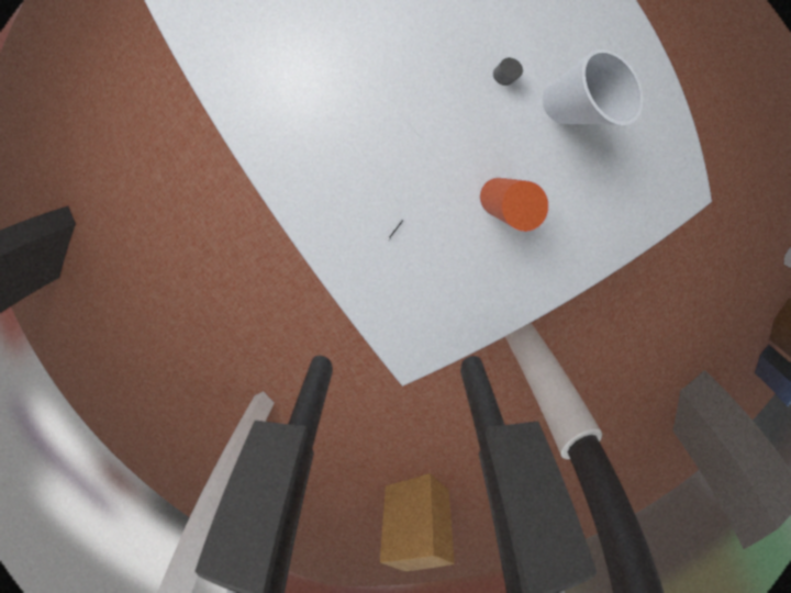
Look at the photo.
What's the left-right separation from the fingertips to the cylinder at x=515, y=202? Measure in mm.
Right 97 mm
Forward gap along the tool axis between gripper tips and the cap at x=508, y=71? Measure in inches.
6.8 in
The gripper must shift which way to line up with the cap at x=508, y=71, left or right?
Right
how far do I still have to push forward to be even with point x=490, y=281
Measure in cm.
19.6 cm
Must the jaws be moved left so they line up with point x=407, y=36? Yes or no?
No
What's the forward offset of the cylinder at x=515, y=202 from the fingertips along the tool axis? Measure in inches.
4.7 in
